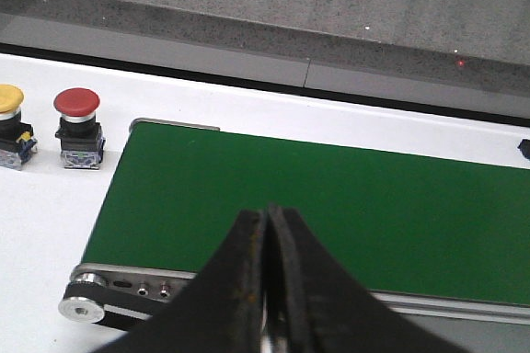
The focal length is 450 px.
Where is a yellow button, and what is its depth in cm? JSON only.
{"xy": [2, 123], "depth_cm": 40.5}
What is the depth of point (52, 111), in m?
0.51
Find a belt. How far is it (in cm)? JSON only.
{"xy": [337, 211], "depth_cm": 36.1}
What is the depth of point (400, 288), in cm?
31.5
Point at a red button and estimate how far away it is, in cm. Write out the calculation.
Pixel: (79, 127)
Edge pixels: (77, 87), (82, 168)
Size in pixels = √((82 - 77)² + (168 - 87)²) = 81 px
Actual size ≈ 8.1 cm
Distance = focal length · actual size / size in pixels = 450 · 8.1 / 81 = 45.0 cm
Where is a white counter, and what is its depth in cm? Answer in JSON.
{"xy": [34, 229], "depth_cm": 38.7}
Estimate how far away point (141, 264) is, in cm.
29.8
